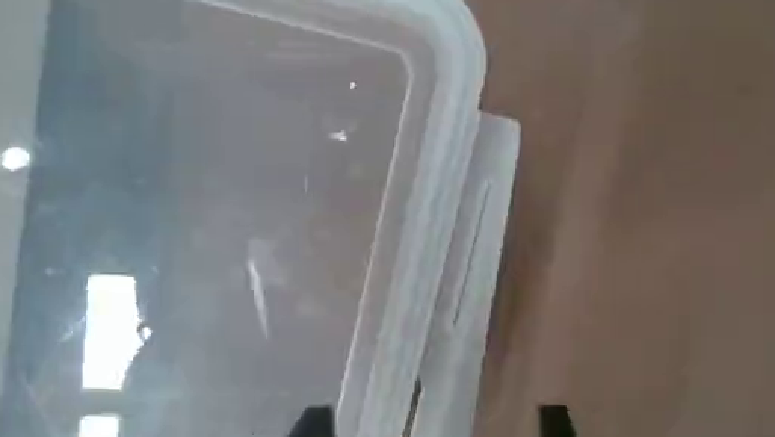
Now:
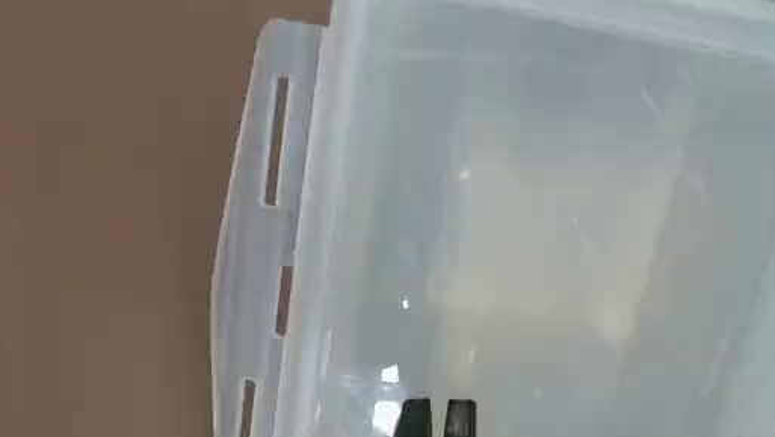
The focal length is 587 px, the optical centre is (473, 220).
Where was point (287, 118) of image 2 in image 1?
out of view
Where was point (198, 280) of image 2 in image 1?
out of view
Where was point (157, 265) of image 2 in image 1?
out of view
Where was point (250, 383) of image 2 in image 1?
out of view
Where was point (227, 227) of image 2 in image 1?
out of view
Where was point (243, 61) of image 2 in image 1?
out of view
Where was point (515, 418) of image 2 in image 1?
out of view
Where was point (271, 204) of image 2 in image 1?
out of view
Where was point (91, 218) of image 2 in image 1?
out of view
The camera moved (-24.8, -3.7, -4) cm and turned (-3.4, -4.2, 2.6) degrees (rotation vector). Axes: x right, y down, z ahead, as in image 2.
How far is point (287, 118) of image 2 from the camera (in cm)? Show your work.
Same point in image 1: out of view, so can't triangulate
Estimated depth ≈ 27.9 cm
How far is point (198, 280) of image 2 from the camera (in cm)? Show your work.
Same point in image 1: out of view, so can't triangulate
Estimated depth ≈ 30.0 cm
